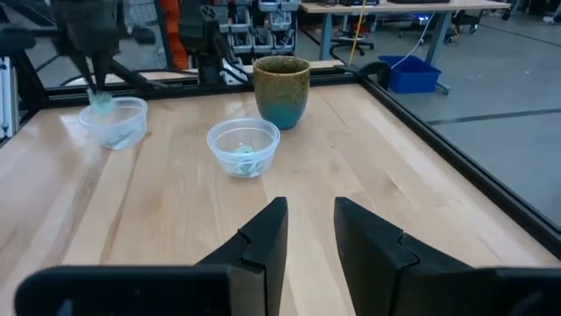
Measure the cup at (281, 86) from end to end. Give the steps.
Physical size ≈ 13.4 cm
Edges: (281, 56), (281, 129)
Size in pixels = 129 − 56 = 73 px
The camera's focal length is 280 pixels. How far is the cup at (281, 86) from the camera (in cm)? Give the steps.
Depth = focal length × physical size ÷ size in pixels = 280 × 13.4 ÷ 73 = 51.4 cm
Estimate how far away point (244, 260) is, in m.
0.06
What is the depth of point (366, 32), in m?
3.98
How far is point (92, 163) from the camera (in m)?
0.44
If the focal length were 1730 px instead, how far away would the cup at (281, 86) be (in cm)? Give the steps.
Depth = focal length × physical size ÷ size in pixels = 1730 × 13.4 ÷ 73 = 317.6 cm
